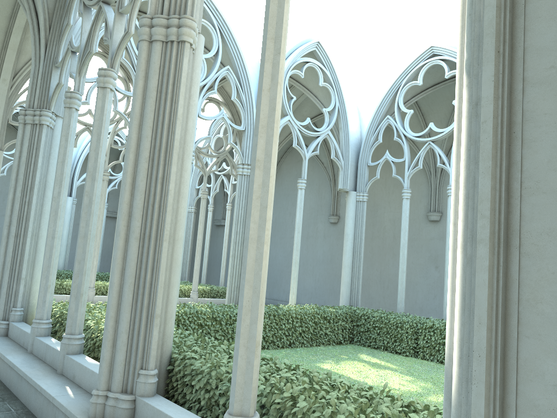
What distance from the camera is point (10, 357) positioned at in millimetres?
6201

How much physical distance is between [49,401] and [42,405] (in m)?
0.24

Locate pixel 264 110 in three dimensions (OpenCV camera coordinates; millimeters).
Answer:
(-101, -694, 3389)

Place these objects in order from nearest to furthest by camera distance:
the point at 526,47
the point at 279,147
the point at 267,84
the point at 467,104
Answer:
the point at 526,47 < the point at 467,104 < the point at 267,84 < the point at 279,147

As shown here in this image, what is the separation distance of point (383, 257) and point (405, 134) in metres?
6.36

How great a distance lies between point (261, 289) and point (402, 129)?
10.5 metres

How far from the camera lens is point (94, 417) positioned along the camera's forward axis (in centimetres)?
417

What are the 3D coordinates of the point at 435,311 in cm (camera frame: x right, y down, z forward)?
(519, 338, 1597)

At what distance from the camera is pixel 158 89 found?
179 inches

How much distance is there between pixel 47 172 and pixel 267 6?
616 centimetres

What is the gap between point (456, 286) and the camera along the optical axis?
206 cm

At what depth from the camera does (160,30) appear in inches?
180

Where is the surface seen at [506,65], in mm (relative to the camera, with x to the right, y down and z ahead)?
(877, -553, 1853)

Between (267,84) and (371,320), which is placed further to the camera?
(371,320)

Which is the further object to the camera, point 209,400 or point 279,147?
point 279,147

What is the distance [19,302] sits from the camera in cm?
769

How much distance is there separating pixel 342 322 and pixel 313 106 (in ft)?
27.4

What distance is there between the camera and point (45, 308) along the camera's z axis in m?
6.63

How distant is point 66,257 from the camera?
2094cm

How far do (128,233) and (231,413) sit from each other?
200 cm

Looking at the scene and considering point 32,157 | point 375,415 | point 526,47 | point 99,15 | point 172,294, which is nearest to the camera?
point 526,47

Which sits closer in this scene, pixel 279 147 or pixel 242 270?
pixel 242 270

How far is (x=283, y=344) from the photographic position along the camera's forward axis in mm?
10393
